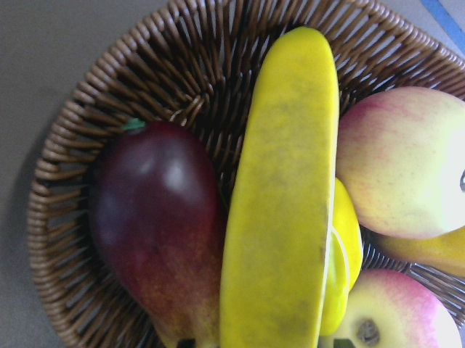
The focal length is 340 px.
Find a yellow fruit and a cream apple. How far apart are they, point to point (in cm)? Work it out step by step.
Yellow fruit: at (278, 230), depth ≈ 11.3 cm
Cream apple: at (401, 159), depth ≈ 15.4 cm
Gap in the image plane ≈ 6.7 cm
Depth gap = 15.4 - 11.3 = 4.1 cm
Distance = √(gap in the image plane² + depth gap²) = √(6.7² + 4.1²) = 7.9 cm
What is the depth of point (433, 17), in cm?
22.3
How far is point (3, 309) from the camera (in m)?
0.172
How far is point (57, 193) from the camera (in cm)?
13.2
